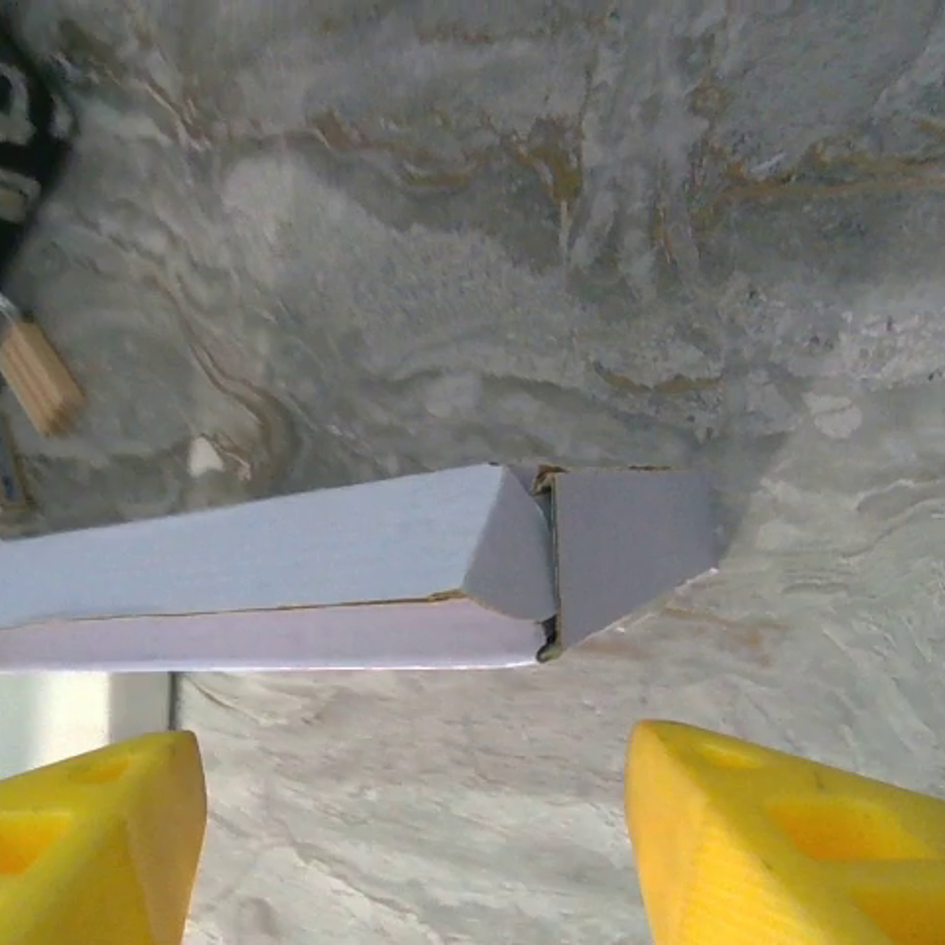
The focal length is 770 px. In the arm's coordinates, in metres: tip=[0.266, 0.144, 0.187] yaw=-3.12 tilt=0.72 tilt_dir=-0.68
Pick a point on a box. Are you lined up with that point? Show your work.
Box: at (475, 566)
Spot straight below the gripper: (724, 581)
Error right in the image: about -0.005 m
Error up in the image: about 0.021 m
Image right, in the arm's axes = (cos(yaw), sin(yaw)) = (cos(-3.12), sin(-3.12)) = (-1.000, -0.022)
Image up, in the arm's axes = (-sin(yaw), cos(yaw)) = (0.022, -1.000)
Move = error right * image right + error up * image up = -0.005 * (-1.000, -0.022) + 0.021 * (0.022, -1.000) = (0.005, -0.021) m
Goal = tip + move = (0.266, 0.144) + (0.005, -0.021) = (0.271, 0.123) m
Distance to move = sqrt(0.005^2 + (-0.021)^2) = 0.022 m
Lined up (within 0.02 m)? 0.022 >= 0.02, so no
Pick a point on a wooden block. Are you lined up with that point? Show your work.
Wooden block: at (34, 369)
Spot straight below the gripper: (724, 581)
Error right in the image: about -0.334 m
Error up in the image: about 0.095 m
Image right, in the arm's axes = (cos(yaw), sin(yaw)) = (cos(-3.12), sin(-3.12)) = (-1.000, -0.022)
Image up, in the arm's axes = (-sin(yaw), cos(yaw)) = (0.022, -1.000)
Move = error right * image right + error up * image up = -0.334 * (-1.000, -0.022) + 0.095 * (0.022, -1.000) = (0.336, -0.088) m
Goal = tip + move = (0.266, 0.144) + (0.336, -0.088) = (0.602, 0.056) m
Distance to move = sqrt(0.336^2 + (-0.088)^2) = 0.347 m
Lined up (within 0.02 m)? 0.347 >= 0.02, so no
